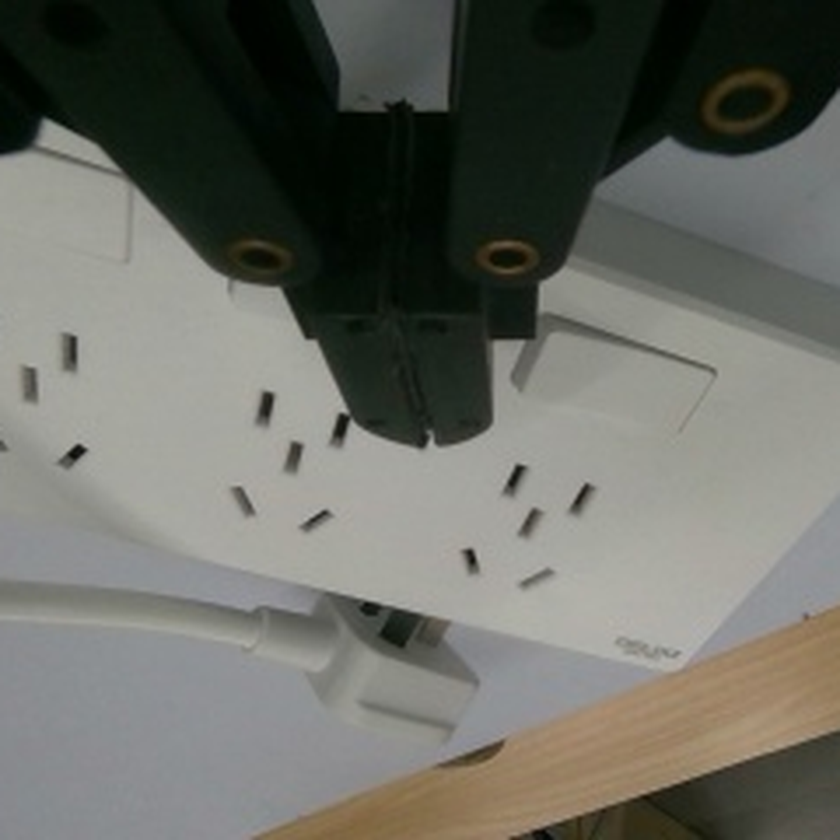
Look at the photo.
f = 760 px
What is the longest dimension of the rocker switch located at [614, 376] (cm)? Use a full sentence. The estimated length of the rocker switch located at [614, 376] is 2.9 cm.
